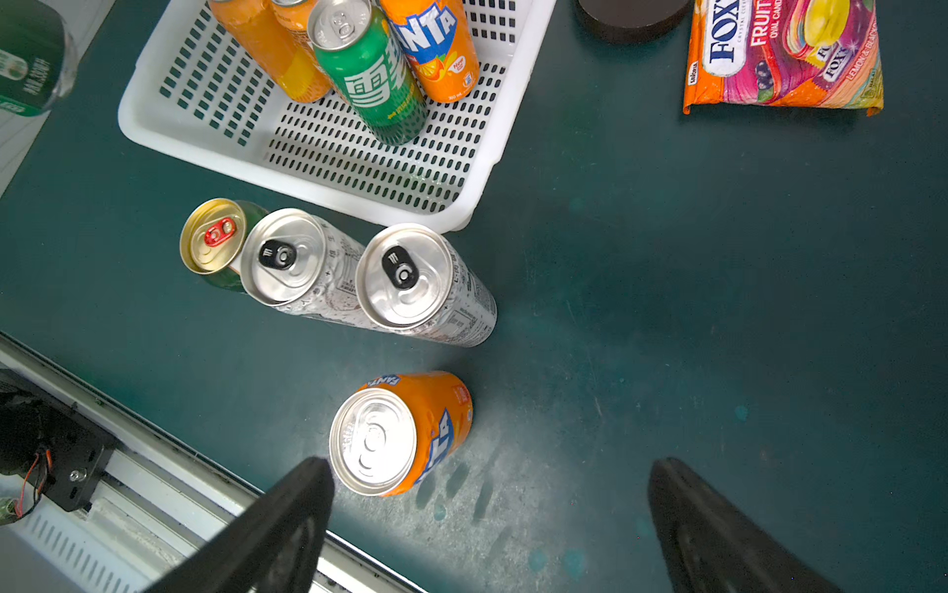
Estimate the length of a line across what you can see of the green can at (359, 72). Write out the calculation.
Physical size ≈ 6.1 cm
Opposite edges: (335, 84), (401, 52)
Size in pixels = sqrt((401 - 335)^2 + (84 - 52)^2) = 73 px
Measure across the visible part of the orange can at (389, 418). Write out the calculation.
Physical size ≈ 6.2 cm
Opposite edges: (361, 387), (433, 467)
Size in pixels = sqrt((433 - 361)^2 + (467 - 387)^2) = 108 px
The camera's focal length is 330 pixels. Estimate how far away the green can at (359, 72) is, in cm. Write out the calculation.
Depth = focal length * physical size / size in pixels = 330 * 6.1 / 73 = 27.6 cm
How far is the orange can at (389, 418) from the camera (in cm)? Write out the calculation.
Depth = focal length * physical size / size in pixels = 330 * 6.2 / 108 = 18.9 cm
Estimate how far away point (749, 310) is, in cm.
28.1
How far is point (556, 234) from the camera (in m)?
0.32
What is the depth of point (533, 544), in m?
0.27
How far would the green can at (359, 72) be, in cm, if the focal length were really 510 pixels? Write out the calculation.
Depth = focal length * physical size / size in pixels = 510 * 6.1 / 73 = 42.6 cm
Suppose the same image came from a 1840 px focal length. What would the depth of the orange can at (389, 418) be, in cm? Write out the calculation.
Depth = focal length * physical size / size in pixels = 1840 * 6.2 / 108 = 105.6 cm
